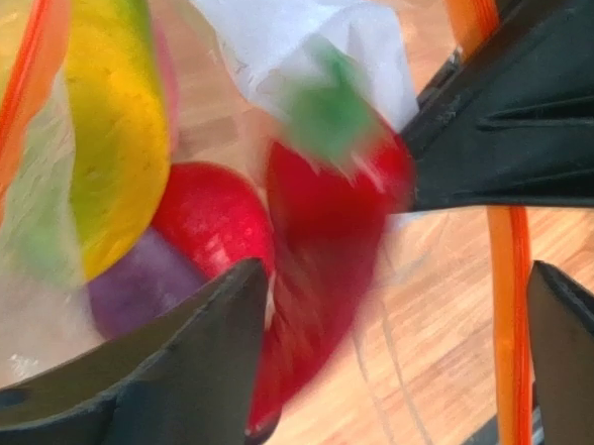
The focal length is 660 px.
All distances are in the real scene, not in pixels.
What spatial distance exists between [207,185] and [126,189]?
58 mm

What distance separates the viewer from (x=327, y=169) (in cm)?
16.1

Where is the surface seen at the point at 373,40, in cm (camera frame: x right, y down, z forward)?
(1.9, -4.4, 15.6)

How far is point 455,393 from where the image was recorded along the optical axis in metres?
0.468

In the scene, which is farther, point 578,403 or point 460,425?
point 460,425

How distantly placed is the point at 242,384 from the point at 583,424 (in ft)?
0.204

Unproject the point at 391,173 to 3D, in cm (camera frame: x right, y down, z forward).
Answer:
(2.3, -1.2, 15.5)

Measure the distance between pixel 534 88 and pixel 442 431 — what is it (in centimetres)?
36.8

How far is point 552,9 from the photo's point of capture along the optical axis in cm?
12.8

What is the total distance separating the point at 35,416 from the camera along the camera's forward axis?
6.9 centimetres

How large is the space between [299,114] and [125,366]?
0.284 feet

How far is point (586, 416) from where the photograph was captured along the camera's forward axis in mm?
95

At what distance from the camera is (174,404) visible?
0.301 feet

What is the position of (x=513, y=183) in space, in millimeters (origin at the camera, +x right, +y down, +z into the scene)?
(55, -10, 161)

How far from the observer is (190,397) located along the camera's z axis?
9.7 centimetres

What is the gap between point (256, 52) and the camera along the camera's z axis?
16.1 cm

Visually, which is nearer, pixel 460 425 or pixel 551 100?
pixel 551 100

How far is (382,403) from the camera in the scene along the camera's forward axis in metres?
0.431

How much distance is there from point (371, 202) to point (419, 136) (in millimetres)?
20

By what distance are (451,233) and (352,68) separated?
32.9 centimetres

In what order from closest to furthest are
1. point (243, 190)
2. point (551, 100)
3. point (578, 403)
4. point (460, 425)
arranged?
point (578, 403), point (551, 100), point (243, 190), point (460, 425)

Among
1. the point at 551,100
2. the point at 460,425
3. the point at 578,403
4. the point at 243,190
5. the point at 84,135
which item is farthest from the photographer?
the point at 460,425
